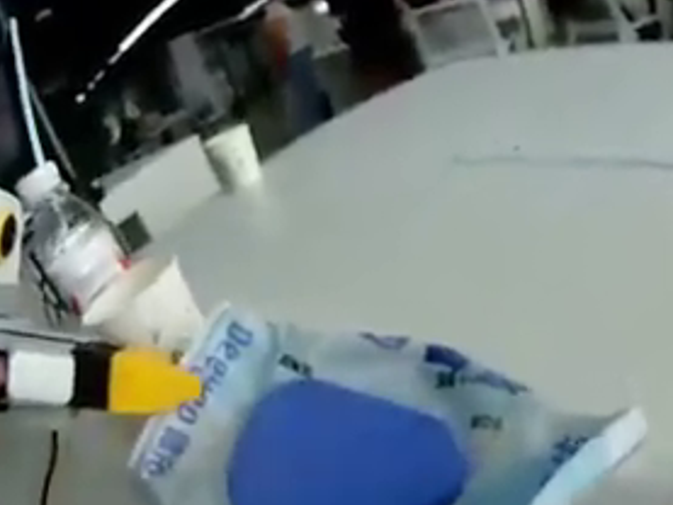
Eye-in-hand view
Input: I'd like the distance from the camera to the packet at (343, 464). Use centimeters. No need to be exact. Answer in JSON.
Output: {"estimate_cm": 18}
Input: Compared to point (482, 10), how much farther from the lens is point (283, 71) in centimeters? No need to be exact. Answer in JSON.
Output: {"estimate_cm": 155}
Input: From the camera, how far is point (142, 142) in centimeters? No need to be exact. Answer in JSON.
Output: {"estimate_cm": 481}
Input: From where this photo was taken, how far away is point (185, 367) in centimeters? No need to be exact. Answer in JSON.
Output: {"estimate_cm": 25}
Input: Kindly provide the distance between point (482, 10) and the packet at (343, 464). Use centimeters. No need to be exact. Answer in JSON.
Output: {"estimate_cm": 280}
